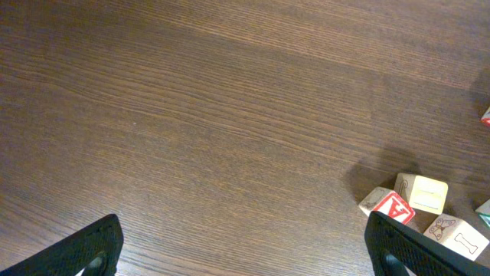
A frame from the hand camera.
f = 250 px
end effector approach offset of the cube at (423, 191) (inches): 4.5
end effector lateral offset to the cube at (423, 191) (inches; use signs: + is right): 6.5
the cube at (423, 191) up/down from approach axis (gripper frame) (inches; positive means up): -2.8
